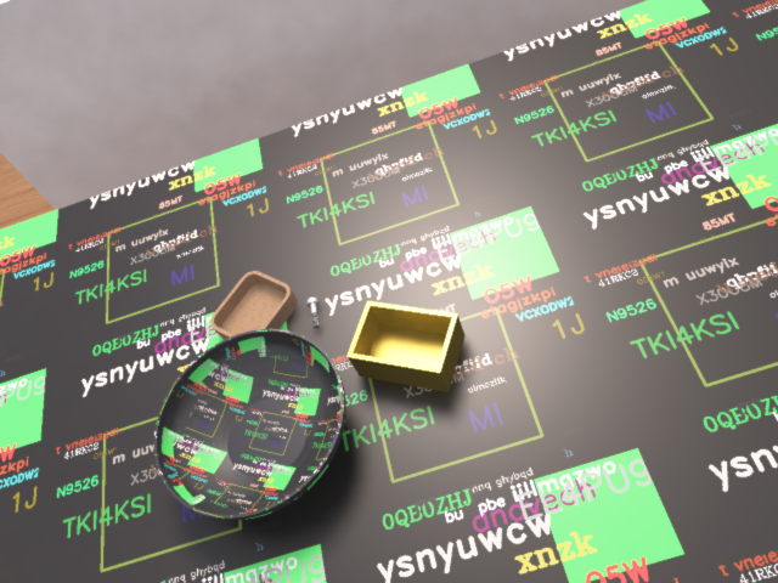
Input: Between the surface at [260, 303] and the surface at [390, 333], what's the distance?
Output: 0.140 metres
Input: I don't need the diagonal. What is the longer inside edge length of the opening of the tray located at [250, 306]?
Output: 0.063 metres
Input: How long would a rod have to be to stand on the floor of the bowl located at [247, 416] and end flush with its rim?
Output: 0.042 metres
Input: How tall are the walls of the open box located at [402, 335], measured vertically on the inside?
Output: 0.033 metres
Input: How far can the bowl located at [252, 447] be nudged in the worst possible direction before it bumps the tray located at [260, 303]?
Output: 0.014 metres
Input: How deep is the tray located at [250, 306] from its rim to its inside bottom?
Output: 0.015 metres
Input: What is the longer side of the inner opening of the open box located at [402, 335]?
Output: 0.075 metres
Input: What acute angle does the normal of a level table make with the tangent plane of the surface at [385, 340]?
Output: 90°
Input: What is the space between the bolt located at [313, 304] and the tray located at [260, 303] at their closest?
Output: 0.013 metres
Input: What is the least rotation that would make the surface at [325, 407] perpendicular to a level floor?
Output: 59°
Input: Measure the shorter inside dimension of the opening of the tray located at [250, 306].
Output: 0.052 metres
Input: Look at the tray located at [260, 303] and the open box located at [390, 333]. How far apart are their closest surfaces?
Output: 0.087 metres
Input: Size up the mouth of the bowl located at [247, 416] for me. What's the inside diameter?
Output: 0.159 metres
